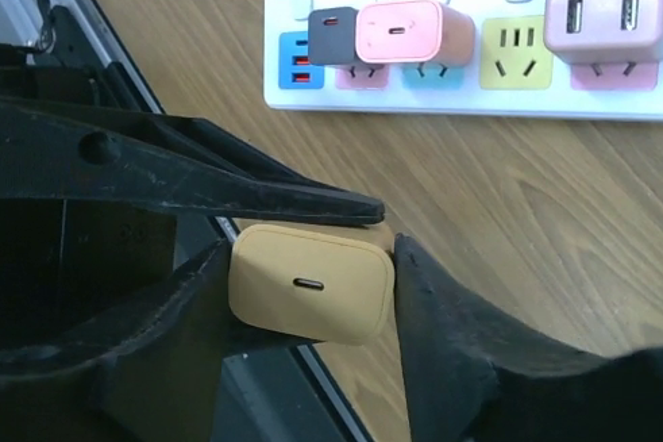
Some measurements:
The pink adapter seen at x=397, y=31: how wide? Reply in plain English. Probably around 26 millimeters.
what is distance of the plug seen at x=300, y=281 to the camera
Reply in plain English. Roughly 139 millimeters.
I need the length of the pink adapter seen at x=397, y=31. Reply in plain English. About 56 millimeters, I think.
